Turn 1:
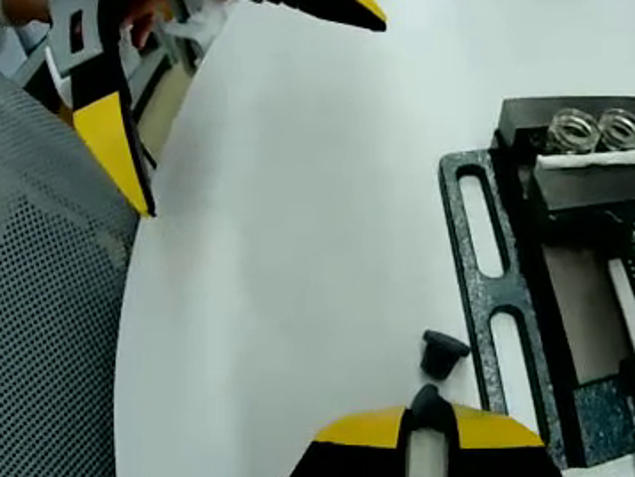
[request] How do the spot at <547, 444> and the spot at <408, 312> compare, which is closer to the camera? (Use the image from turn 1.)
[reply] The spot at <547, 444>
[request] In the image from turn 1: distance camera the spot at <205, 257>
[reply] 0.195m
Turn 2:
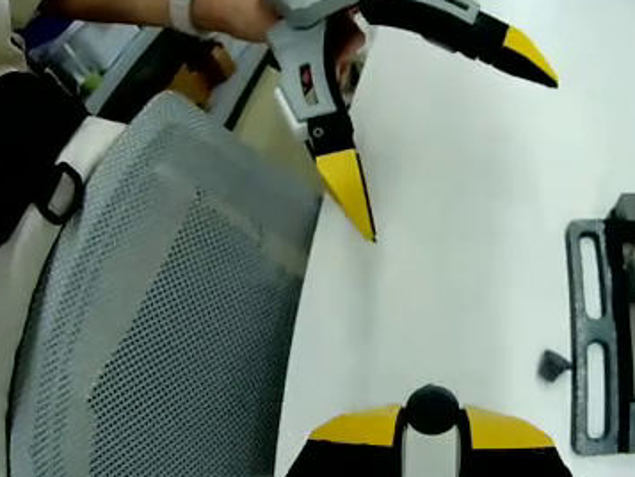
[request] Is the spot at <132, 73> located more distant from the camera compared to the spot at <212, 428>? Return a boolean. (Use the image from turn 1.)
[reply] True
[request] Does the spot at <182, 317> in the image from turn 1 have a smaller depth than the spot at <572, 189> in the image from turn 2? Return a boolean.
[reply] True
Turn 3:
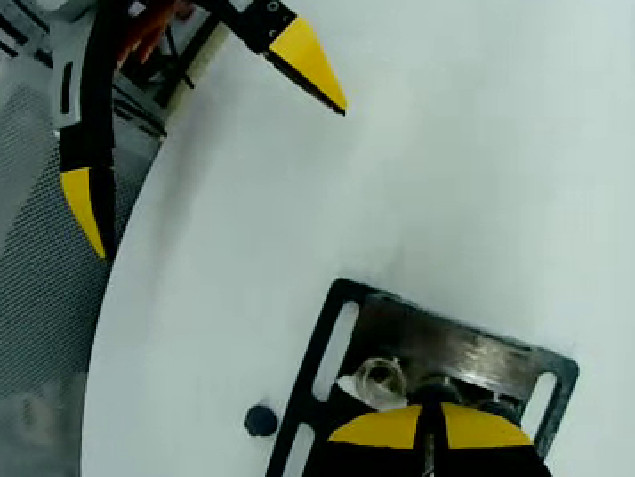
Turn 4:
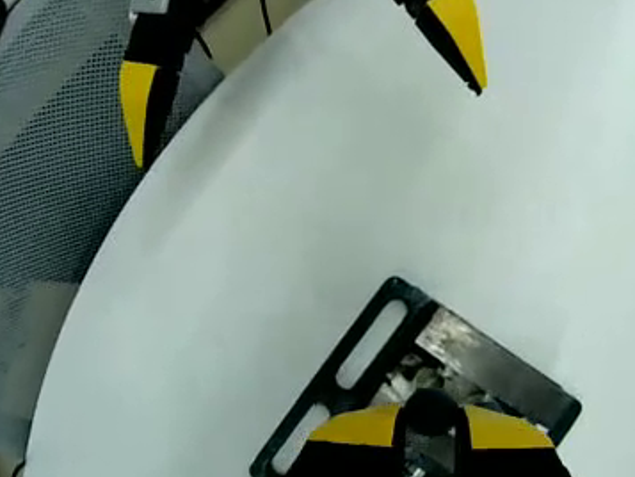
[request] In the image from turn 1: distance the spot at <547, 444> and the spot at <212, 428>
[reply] 0.137m
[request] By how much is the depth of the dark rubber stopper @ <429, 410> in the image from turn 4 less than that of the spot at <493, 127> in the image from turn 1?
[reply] 0.073m
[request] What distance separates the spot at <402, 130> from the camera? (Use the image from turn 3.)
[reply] 0.213m
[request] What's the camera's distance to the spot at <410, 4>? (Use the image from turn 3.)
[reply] 0.237m
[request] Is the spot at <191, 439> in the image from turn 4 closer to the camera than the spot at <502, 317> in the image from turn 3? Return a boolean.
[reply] False
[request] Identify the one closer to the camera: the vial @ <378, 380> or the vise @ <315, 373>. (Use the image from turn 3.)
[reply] The vial
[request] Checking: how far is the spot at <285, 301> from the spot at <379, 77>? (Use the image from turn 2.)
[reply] 0.240m
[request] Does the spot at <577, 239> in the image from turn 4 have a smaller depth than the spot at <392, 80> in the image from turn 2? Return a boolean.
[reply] True
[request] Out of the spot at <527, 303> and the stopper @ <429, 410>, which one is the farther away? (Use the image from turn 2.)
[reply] The spot at <527, 303>
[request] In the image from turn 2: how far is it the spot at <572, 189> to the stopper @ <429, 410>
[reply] 0.200m
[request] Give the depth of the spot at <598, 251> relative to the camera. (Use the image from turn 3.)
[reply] 0.158m
